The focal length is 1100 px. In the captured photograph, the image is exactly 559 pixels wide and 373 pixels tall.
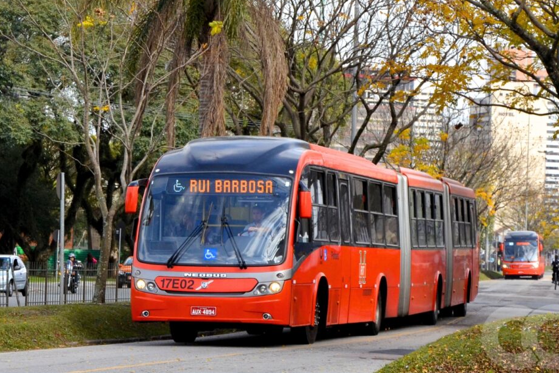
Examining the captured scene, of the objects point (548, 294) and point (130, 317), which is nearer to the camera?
point (130, 317)

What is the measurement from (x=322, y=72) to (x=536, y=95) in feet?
26.4

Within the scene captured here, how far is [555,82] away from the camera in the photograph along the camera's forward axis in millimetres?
18325

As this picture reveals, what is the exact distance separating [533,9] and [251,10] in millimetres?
7513

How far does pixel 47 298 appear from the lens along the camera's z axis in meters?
27.0

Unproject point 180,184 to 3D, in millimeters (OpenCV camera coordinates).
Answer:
(-1568, -29, 17488)

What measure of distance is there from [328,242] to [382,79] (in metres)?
13.6

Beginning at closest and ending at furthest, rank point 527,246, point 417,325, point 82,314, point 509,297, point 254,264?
point 254,264, point 82,314, point 417,325, point 509,297, point 527,246

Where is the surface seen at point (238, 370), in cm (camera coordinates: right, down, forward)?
(-48, 213, 1276)

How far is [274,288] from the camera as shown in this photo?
16.7 m

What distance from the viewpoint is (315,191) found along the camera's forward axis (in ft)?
60.8

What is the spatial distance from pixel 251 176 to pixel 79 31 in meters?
7.30

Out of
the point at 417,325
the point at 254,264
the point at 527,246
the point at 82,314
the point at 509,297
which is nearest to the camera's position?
the point at 254,264

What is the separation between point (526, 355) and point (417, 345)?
6.01 metres

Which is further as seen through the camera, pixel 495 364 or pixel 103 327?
pixel 103 327

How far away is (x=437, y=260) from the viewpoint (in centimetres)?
2709

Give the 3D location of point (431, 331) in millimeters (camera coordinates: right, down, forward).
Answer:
(3248, 3111, 23528)

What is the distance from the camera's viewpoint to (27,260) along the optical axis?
58.2 m

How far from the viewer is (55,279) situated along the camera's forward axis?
27.3 meters

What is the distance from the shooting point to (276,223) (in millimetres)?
17014

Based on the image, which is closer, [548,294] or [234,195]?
[234,195]

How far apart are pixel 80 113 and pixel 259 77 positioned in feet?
64.4

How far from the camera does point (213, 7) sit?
22.2m
